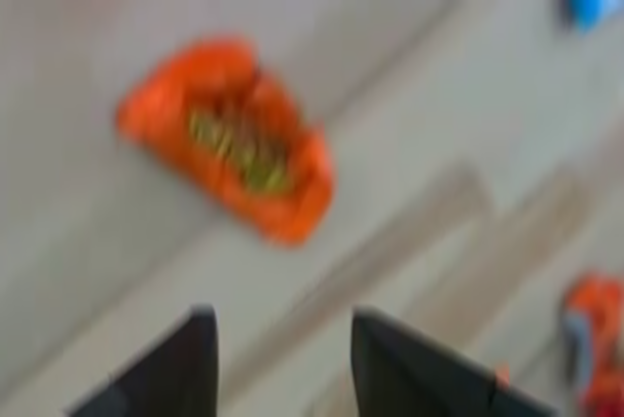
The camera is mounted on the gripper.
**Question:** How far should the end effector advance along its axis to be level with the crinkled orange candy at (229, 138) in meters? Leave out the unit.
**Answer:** 0.097

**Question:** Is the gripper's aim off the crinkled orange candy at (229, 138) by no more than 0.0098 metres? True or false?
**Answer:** false

